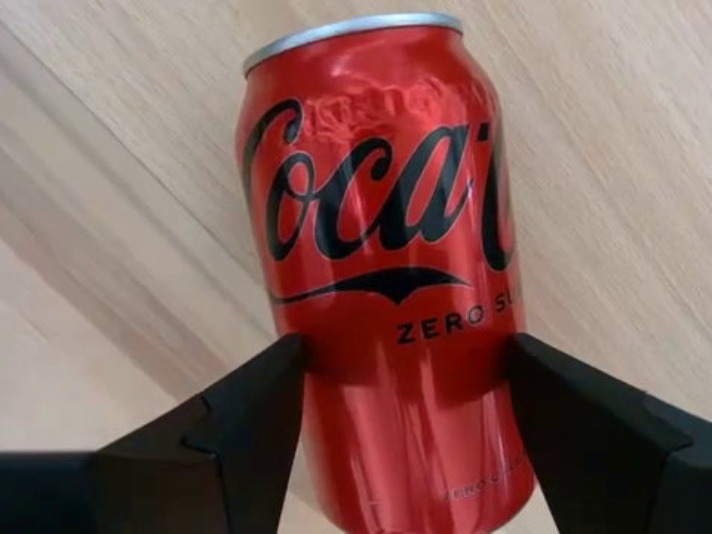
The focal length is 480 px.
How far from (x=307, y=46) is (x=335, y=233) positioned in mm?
40

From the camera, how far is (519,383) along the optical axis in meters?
0.098

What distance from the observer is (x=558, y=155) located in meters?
0.164

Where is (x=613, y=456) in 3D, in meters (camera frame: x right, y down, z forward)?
(0.037, 0.027, 0.068)

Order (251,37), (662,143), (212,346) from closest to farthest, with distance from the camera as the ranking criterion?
(662,143) < (251,37) < (212,346)

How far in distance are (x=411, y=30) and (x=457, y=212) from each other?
4.0 centimetres

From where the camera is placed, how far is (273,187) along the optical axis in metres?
0.107

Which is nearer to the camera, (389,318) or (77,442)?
(389,318)

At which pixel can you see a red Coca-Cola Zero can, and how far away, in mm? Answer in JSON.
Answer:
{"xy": [384, 282], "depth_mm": 100}

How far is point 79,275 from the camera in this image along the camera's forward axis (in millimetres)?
195

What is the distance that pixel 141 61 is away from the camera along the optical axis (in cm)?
18.0

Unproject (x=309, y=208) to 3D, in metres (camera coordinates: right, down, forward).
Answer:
(-0.010, -0.012, 0.103)

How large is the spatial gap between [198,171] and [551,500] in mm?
163

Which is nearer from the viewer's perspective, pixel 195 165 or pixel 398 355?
pixel 398 355

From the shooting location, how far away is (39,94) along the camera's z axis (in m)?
0.180

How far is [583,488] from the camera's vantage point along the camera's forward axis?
2.97 inches

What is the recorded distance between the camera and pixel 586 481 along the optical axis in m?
0.074

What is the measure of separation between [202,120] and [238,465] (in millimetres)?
152
